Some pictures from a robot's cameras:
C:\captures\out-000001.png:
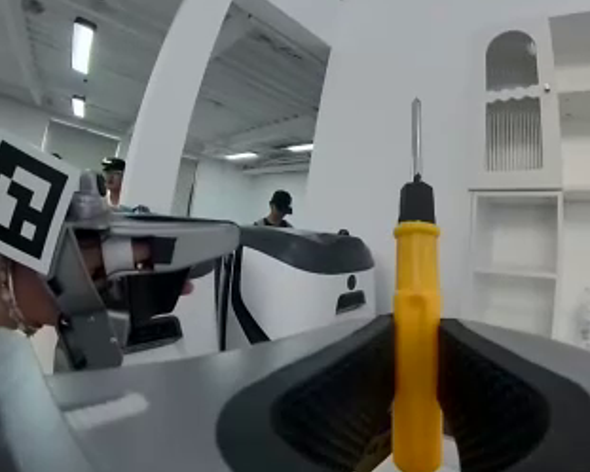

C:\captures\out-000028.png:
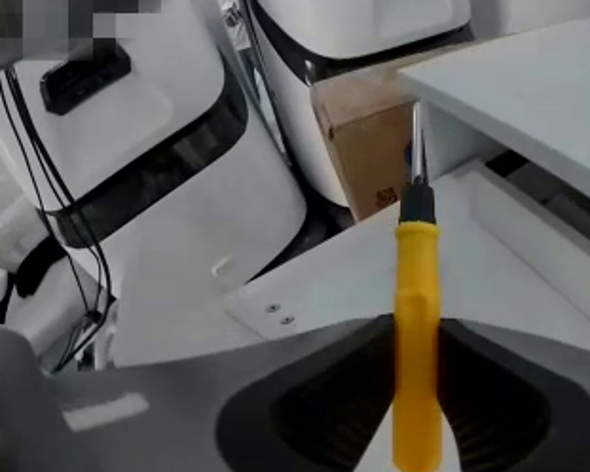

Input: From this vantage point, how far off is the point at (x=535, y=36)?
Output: approximately 176 millimetres
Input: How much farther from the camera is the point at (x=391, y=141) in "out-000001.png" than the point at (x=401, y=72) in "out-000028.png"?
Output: 1066 millimetres
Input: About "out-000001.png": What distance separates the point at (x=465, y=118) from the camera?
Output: approximately 961 millimetres
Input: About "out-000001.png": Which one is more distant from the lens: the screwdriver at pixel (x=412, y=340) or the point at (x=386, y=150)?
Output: the point at (x=386, y=150)
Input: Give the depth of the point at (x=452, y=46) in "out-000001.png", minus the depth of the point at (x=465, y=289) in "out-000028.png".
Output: 747 millimetres
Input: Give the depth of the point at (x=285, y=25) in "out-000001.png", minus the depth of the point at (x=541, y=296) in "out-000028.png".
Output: 1387 millimetres
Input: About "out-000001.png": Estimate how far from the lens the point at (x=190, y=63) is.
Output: approximately 1257 millimetres
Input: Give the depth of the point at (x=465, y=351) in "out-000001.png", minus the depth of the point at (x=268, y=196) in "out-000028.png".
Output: -631 millimetres
